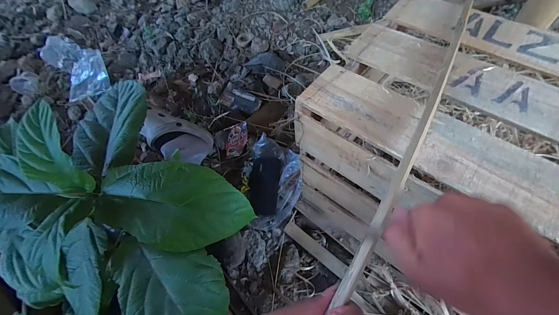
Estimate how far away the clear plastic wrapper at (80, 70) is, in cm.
95.4
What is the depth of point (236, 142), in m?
0.80
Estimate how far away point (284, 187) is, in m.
0.66
